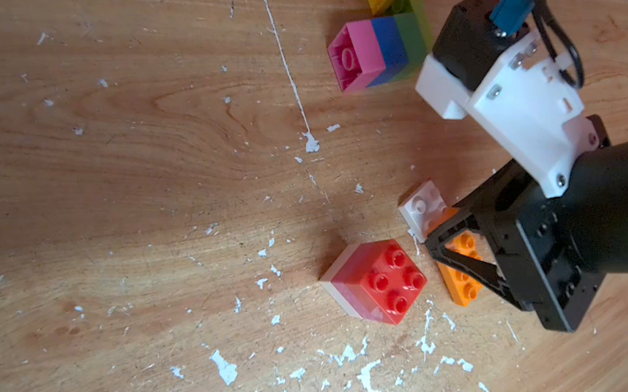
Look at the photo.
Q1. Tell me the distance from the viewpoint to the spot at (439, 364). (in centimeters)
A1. 26.6cm.

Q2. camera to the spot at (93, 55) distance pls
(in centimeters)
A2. 22.0cm.

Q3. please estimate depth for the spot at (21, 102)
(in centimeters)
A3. 20.4cm.

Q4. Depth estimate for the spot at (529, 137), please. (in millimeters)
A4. 174mm.

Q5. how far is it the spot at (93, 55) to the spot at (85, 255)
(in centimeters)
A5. 10.0cm.

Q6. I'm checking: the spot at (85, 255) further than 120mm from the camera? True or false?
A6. True.

